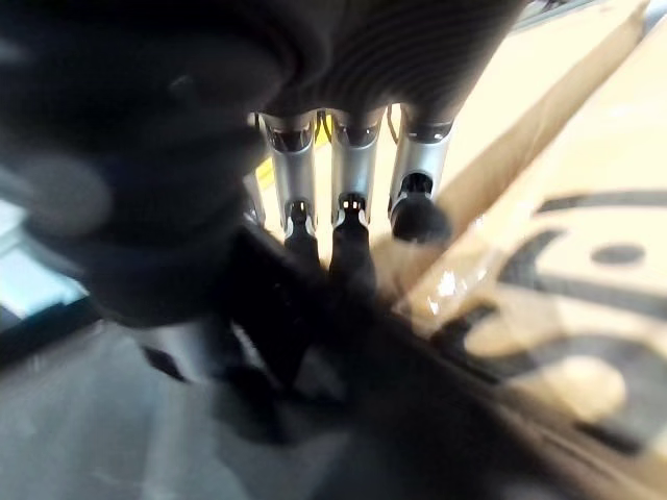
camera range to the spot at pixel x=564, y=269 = 0.093 meters.
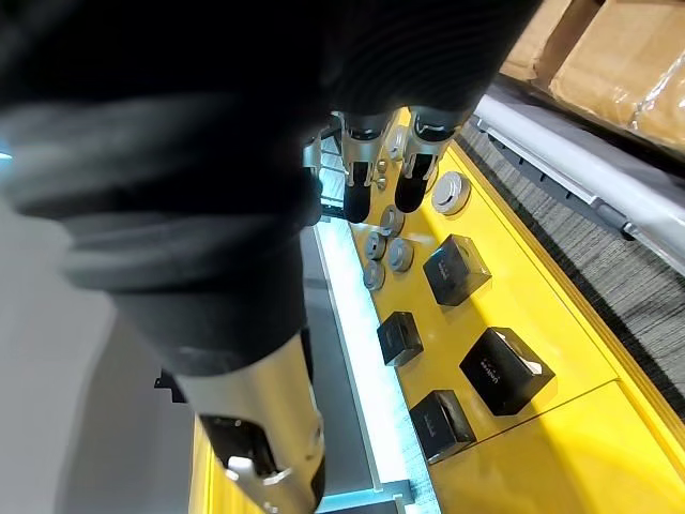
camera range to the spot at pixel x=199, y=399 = 0.086 meters.
